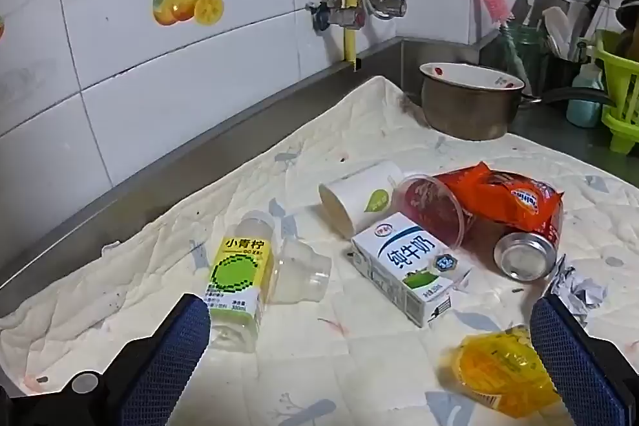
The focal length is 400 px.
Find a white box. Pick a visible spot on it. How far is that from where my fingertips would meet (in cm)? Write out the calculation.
Where the fingertips would meet: at (369, 289), depth ≈ 13.1 cm
White box: at (397, 253), depth ≈ 36.7 cm
Forward = object depth − fingertip depth = 36.7 − 13.1 = 23.6 cm
Right of the fingertips ≈ 2.5 cm
Down from the fingertips ≈ 2.9 cm
Total distance = √(forward² + right² + down²) = √(23.6² + 2.5² + 2.9²) = 23.9 cm
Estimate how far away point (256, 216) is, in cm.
42.4
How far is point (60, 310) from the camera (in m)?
0.26
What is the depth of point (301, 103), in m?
0.56
